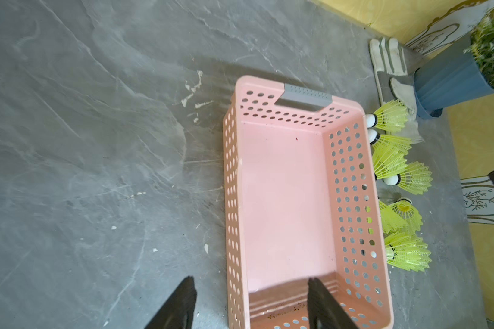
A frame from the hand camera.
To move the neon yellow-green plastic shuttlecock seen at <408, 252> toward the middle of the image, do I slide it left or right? left
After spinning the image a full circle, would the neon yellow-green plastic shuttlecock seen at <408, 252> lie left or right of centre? right
